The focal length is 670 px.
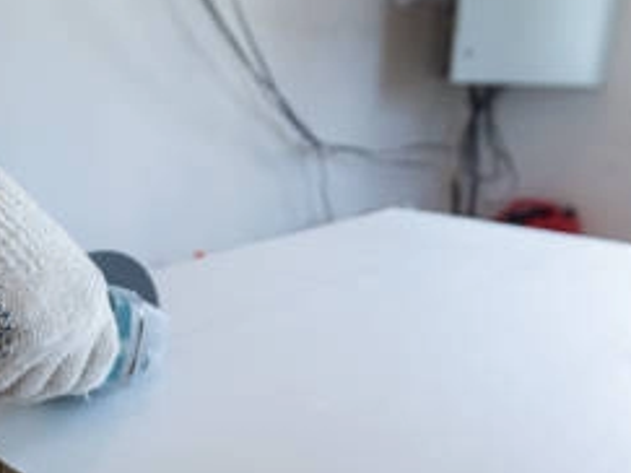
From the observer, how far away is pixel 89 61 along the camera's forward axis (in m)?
1.57

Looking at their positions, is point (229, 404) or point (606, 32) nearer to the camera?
point (229, 404)

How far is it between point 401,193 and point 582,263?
172 centimetres

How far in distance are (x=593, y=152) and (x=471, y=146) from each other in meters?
0.47

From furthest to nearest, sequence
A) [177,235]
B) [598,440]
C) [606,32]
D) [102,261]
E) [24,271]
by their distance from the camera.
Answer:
1. [606,32]
2. [177,235]
3. [102,261]
4. [598,440]
5. [24,271]

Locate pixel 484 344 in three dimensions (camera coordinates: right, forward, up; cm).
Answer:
(17, 69, -12)

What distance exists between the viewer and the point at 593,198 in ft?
8.90

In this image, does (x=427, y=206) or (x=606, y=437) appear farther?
(x=427, y=206)

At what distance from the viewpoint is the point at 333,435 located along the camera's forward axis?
51cm

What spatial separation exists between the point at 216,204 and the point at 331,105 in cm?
57

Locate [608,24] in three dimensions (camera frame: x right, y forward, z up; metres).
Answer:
(1.05, 2.53, 0.73)

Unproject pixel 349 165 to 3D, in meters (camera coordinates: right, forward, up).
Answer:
(0.11, 2.39, 0.23)

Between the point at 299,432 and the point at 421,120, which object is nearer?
the point at 299,432

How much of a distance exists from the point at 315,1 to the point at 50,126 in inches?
37.9

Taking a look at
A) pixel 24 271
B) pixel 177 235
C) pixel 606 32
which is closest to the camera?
pixel 24 271

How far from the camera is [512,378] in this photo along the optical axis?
24.1 inches

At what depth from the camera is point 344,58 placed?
227 centimetres

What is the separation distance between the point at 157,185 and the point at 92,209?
0.66 feet

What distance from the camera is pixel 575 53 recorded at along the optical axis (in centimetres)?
244

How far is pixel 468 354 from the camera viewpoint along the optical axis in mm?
661

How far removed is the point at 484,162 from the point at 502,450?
2.52 meters

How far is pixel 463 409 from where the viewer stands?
55 cm
